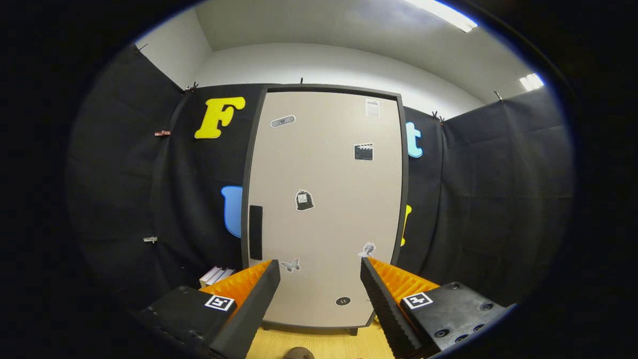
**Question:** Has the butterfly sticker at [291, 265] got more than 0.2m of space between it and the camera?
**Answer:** Yes

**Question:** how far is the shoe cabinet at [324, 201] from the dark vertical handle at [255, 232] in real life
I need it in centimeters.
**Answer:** 17.3cm

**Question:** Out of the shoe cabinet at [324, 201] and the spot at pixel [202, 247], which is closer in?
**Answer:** The shoe cabinet at [324, 201]

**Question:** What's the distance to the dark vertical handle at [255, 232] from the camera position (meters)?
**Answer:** 0.354m

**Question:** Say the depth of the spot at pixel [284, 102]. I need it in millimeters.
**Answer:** 401mm

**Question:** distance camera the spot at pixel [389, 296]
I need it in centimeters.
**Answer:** 7.8cm

